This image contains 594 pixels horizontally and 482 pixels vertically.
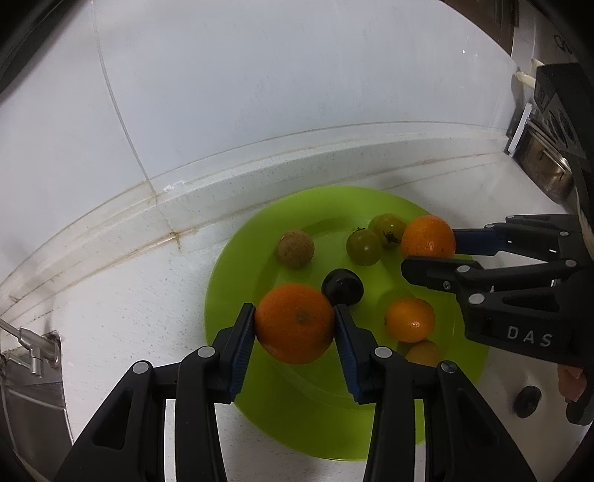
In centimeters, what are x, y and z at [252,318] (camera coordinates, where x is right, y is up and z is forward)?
(-2.1, -3.3, 10.8)

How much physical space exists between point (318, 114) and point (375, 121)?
73mm

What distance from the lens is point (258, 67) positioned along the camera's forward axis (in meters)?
0.129

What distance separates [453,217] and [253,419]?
267mm

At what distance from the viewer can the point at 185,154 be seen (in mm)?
163

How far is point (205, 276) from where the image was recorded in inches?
7.02

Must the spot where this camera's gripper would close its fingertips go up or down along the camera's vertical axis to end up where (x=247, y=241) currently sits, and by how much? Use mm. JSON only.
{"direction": "up", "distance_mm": 42}

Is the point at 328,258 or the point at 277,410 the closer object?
the point at 277,410

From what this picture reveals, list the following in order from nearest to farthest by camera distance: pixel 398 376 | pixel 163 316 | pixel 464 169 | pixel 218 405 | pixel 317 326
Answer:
pixel 398 376, pixel 317 326, pixel 218 405, pixel 163 316, pixel 464 169

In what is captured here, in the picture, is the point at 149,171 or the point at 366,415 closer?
the point at 366,415

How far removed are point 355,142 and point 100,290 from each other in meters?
0.311

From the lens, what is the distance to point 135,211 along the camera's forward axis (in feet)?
0.550

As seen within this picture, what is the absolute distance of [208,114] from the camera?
0.145 m

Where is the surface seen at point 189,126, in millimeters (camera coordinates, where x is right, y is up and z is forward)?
(-82, 98, 145)

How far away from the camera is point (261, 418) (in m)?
0.102

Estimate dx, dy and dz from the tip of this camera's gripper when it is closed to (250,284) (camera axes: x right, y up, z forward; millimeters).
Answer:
(-30, 11, 27)

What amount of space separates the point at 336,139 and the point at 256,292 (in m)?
0.166

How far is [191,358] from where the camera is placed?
0.072 metres

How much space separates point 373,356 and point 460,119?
15.03 inches

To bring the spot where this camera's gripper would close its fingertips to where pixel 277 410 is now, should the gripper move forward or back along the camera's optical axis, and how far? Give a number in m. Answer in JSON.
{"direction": "back", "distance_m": 0.023}

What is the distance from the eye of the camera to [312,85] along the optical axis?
0.513 ft

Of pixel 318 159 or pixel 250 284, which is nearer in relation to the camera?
pixel 250 284

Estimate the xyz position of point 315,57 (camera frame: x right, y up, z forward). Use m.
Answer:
(0.018, 0.158, 0.136)

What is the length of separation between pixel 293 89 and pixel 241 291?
16.6cm

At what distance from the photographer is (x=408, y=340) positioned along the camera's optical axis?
12.3cm

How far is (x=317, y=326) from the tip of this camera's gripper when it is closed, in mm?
35

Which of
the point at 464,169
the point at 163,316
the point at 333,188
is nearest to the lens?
the point at 163,316
